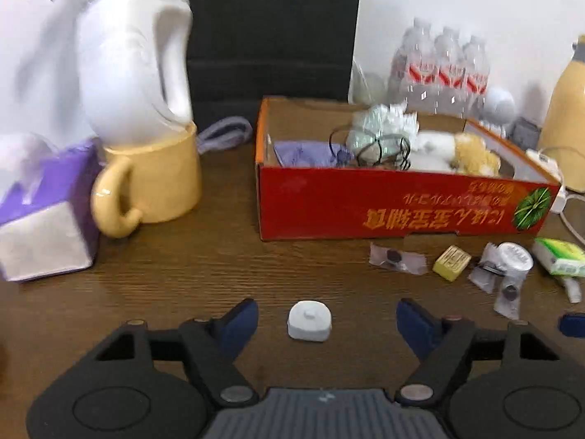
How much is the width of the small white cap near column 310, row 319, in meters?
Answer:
Close to 0.027 m.
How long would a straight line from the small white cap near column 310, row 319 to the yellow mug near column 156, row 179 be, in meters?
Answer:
I'd say 0.180 m.
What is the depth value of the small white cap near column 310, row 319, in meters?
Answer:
Looks like 0.187 m.
